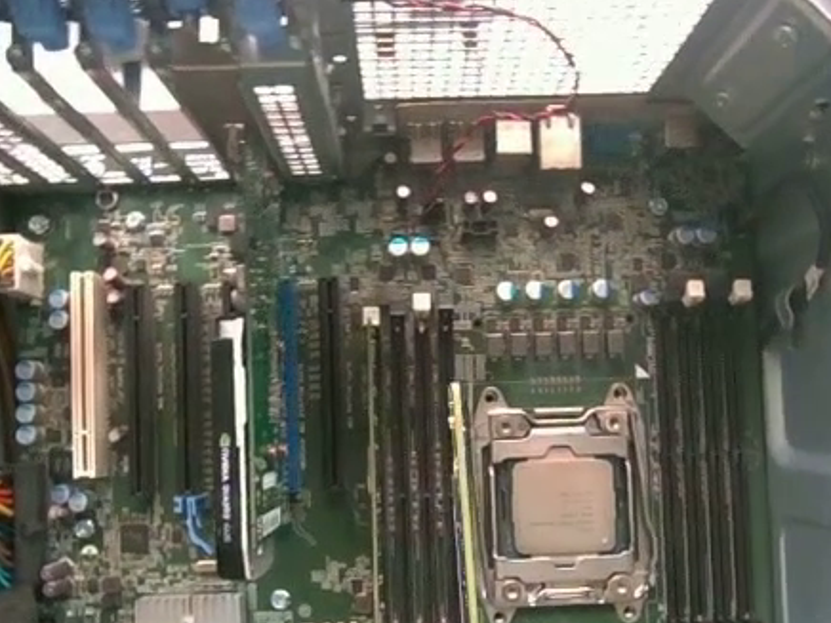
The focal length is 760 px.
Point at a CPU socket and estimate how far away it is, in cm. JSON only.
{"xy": [559, 471], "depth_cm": 31.9}
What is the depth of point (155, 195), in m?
0.33
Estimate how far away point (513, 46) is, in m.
0.26
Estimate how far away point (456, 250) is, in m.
0.33
